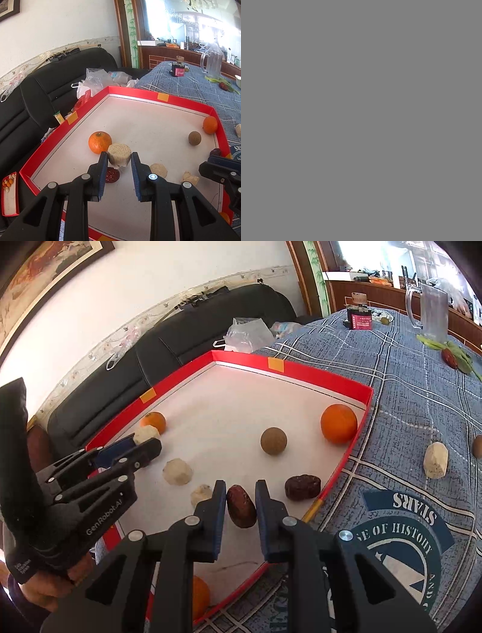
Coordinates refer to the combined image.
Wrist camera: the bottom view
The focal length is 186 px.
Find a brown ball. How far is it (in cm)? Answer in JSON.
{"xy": [273, 441], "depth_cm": 14.2}
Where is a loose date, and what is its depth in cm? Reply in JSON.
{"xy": [302, 487], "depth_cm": 11.5}
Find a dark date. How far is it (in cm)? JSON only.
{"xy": [241, 510], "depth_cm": 10.6}
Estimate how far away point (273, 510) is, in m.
0.09
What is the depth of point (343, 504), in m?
0.11
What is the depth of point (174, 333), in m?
0.82
